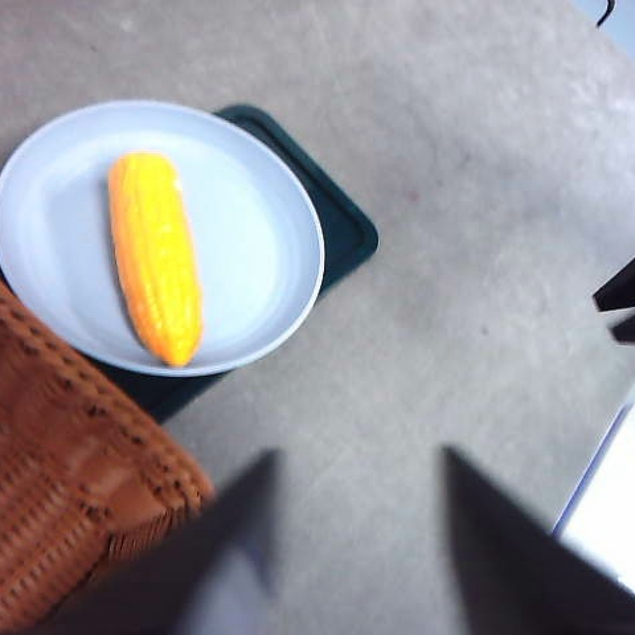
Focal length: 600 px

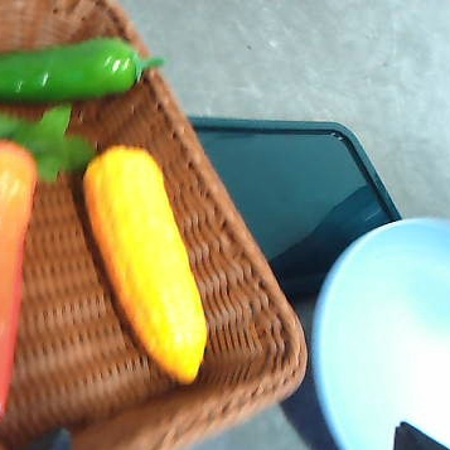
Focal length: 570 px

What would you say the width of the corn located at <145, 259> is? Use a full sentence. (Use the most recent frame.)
The true width of the corn located at <145, 259> is 47 millimetres.
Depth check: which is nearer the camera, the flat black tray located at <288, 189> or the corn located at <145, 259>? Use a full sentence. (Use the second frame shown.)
In the comparison between the flat black tray located at <288, 189> and the corn located at <145, 259>, the closer to the camera is the corn.
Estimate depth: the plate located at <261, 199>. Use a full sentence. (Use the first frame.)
Relative to the camera, the plate located at <261, 199> sits at a depth of 458 millimetres.
